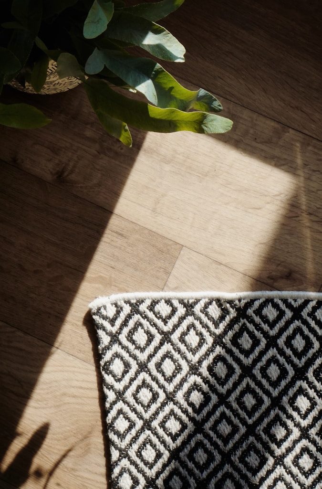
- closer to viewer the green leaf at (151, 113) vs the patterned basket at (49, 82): the green leaf
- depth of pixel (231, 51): 1.7 meters
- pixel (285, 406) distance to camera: 1.6 meters
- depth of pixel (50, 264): 1.6 meters
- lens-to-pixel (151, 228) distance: 1.6 meters
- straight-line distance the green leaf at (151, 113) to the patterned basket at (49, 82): 0.3 meters
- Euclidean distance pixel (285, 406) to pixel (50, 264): 0.6 meters
